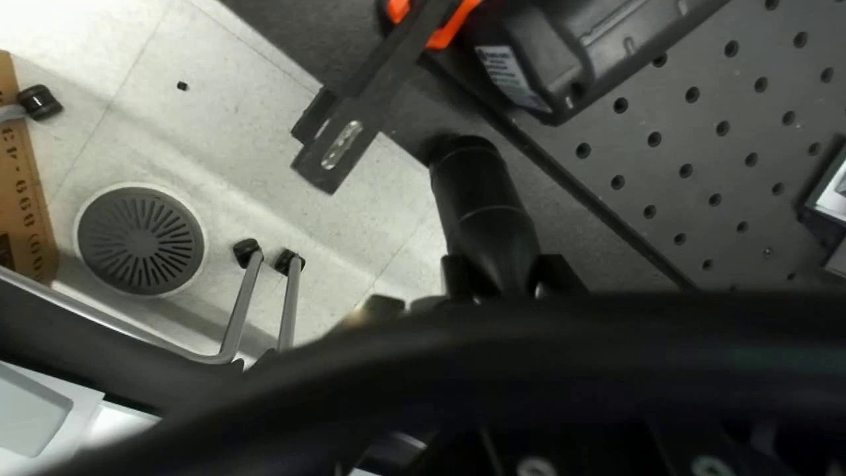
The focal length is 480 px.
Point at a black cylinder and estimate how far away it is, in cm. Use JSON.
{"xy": [486, 220], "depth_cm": 16.8}
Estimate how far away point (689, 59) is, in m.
0.220
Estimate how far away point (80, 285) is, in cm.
96.3
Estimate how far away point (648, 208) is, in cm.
24.4
